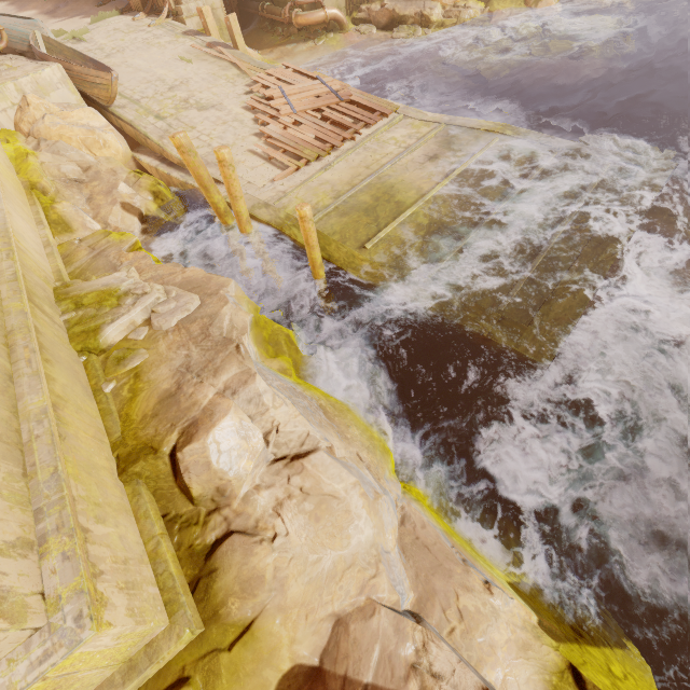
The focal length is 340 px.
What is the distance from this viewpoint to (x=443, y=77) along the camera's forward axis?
583 inches

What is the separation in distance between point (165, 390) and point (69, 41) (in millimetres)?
19728

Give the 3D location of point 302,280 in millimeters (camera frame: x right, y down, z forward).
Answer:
(-1058, -1594, 8570)

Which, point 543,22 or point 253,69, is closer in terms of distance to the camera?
point 253,69

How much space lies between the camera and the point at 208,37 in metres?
14.5

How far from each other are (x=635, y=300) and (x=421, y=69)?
15039 millimetres

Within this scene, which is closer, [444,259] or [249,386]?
[249,386]

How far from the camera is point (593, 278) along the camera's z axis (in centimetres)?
638

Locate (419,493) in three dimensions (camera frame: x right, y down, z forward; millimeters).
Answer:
(931, 1841, 4285)

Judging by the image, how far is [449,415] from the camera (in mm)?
5965

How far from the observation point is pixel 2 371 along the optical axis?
3127mm

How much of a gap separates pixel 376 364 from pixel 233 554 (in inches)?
170

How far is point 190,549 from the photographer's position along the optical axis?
3.18m

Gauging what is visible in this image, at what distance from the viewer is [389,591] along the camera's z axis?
301cm

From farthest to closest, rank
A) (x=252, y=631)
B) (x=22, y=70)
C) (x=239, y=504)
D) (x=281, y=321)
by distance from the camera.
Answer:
1. (x=22, y=70)
2. (x=281, y=321)
3. (x=239, y=504)
4. (x=252, y=631)

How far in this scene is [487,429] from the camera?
5.72 meters

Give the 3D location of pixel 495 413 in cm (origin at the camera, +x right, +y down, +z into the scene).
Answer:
(256, 117, 587)

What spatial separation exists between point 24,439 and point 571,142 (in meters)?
12.3

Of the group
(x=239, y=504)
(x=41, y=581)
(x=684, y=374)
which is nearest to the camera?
(x=41, y=581)

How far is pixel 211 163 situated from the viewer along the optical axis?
9977mm

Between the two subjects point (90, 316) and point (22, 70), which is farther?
point (22, 70)

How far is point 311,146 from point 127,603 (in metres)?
10.8

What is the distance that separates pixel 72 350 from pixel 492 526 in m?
5.92
